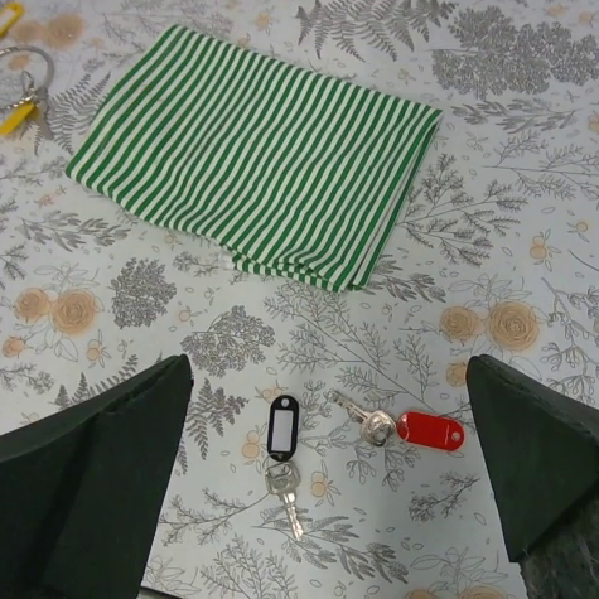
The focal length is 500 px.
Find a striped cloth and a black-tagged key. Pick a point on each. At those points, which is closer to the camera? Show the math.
Striped cloth: pixel (259, 151), depth ≈ 43.4 cm
Black-tagged key: pixel (283, 435), depth ≈ 36.9 cm
Depths: 36.9 < 43.4
Closer: black-tagged key
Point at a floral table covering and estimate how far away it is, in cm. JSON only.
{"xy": [580, 246], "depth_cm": 39.3}
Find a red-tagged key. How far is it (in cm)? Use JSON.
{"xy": [426, 431], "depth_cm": 35.8}
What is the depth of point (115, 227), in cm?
43.6
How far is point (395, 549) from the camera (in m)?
0.34
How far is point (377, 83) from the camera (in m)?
0.46
